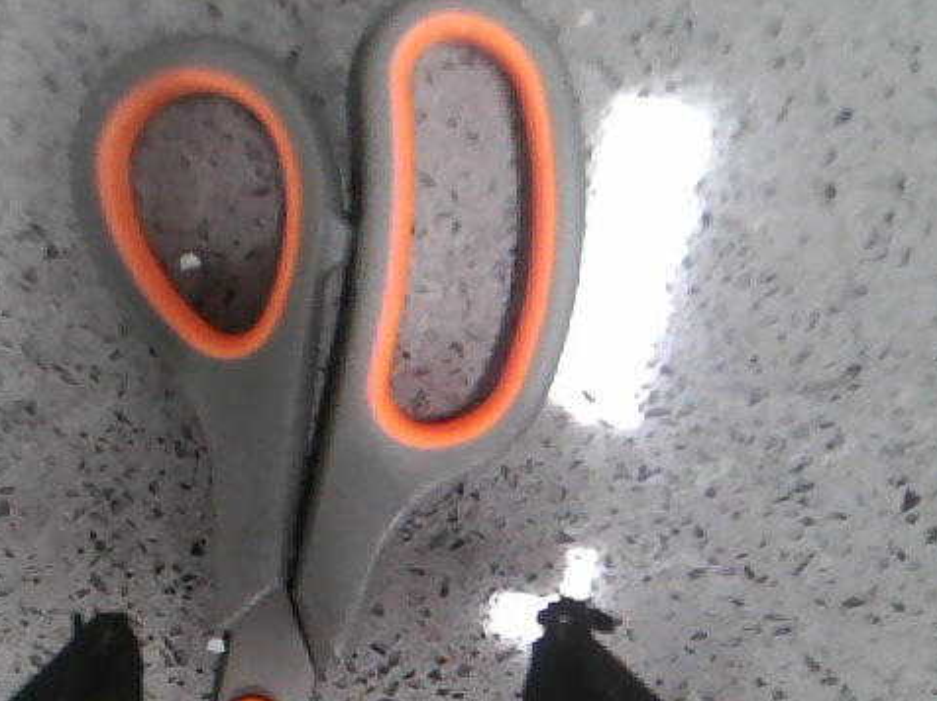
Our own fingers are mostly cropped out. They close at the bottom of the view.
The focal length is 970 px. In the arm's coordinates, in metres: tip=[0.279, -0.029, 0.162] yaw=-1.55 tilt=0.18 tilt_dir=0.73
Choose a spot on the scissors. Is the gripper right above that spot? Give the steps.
Scissors: at (260, 436)
Going straight down, the gripper lands at: (358, 567)
Gap right in the image ≈ -0.017 m
Gap up in the image ≈ 0.020 m
Image right, in the arm's axes = (cos(yaw), sin(yaw)) = (cos(-1.55), sin(-1.55)) = (0.021, -1.000)
Image up, in the arm's axes = (-sin(yaw), cos(yaw)) = (1.000, 0.021)
Move = gap right * image right + gap up * image up = -0.017 * (0.021, -1.000) + 0.020 * (1.000, 0.021) = (0.020, 0.017) m
Goal = tip + move = (0.279, -0.029) + (0.020, 0.017) = (0.299, -0.012) m
Distance to move = sqrt(0.020^2 + 0.017^2) = 0.026 m
Lined up (within 0.02 m)? 0.026 >= 0.02, so no
